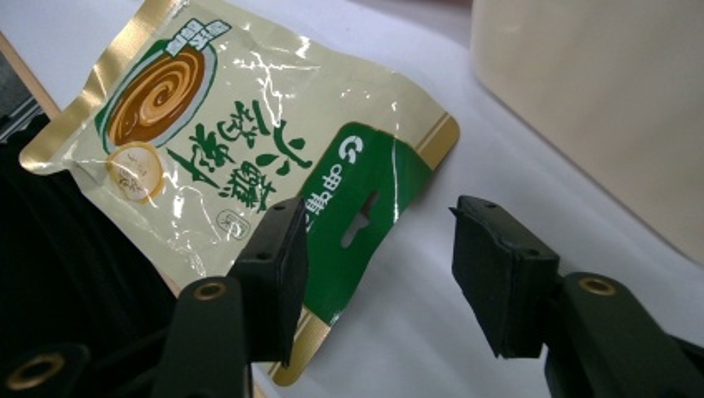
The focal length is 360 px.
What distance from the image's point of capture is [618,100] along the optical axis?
96 mm

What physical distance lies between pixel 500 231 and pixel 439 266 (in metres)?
0.065

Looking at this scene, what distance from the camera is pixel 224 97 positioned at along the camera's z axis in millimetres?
169

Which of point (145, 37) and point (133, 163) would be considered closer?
point (133, 163)

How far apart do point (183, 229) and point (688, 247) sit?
0.633ft

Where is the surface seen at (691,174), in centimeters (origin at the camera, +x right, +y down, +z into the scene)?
(9.1, -0.6, 9.6)

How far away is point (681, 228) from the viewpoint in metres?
0.116

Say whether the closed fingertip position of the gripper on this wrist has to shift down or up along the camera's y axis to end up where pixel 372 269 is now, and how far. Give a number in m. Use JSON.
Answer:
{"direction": "down", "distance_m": 0.022}

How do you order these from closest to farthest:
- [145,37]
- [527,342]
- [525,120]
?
[527,342] → [525,120] → [145,37]

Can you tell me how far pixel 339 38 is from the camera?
18.0cm

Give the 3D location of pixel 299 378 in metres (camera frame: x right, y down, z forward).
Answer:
(-0.020, 0.070, 0.140)

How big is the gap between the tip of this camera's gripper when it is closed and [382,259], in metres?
0.039

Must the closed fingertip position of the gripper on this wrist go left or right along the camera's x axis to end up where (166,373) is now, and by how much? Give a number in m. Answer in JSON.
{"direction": "left", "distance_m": 0.034}

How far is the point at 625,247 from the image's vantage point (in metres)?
0.131

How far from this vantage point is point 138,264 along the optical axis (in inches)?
8.93

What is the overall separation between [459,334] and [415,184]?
0.192ft

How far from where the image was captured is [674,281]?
12.5cm

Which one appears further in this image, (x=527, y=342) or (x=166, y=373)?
(x=527, y=342)

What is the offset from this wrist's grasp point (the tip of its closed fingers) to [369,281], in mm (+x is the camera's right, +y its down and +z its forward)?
(-2, 26, 33)

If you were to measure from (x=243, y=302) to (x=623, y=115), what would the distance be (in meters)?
0.108

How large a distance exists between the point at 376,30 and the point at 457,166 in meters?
0.081

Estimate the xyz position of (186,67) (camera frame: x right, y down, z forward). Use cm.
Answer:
(-8.1, -6.5, 17.6)

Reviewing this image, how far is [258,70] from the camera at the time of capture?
17.7 cm

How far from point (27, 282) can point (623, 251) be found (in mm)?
290

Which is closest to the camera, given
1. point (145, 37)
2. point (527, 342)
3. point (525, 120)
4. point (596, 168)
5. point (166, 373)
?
point (166, 373)

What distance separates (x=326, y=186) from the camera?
5.88 inches

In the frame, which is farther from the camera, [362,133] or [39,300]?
[39,300]
